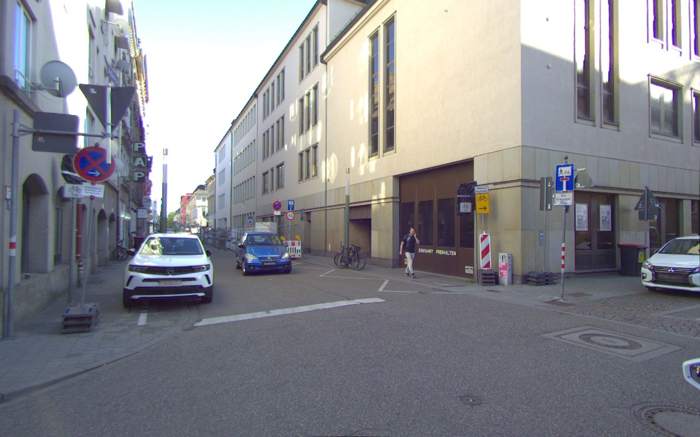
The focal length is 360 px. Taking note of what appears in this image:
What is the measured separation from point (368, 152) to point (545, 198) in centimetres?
972

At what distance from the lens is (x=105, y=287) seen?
963 cm

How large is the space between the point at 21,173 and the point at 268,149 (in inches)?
1166

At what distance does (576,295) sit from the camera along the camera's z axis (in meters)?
8.74

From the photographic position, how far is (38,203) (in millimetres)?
7469

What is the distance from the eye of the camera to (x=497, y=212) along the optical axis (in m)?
11.3

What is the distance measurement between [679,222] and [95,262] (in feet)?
80.4

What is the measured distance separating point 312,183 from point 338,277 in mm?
13915

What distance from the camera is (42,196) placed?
24.7 feet

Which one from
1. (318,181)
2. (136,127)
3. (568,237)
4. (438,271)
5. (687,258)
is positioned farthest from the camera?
(136,127)

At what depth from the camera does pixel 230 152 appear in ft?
175

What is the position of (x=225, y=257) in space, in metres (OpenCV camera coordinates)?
(-7.27, 2.02, 20.61)

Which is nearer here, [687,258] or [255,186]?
[687,258]

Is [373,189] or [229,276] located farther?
[373,189]

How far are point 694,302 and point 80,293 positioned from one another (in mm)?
14169

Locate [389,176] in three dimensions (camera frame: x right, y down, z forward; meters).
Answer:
(1.71, -1.99, 16.59)

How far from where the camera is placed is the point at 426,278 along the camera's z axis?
11.6 metres

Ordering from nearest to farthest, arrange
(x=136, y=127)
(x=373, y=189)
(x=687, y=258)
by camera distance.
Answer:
(x=687, y=258) < (x=373, y=189) < (x=136, y=127)

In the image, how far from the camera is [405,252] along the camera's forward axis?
1322 centimetres

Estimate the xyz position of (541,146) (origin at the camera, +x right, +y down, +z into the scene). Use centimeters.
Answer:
(585, -222, 1113)

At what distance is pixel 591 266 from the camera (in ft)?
40.1

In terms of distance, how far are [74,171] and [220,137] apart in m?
58.8
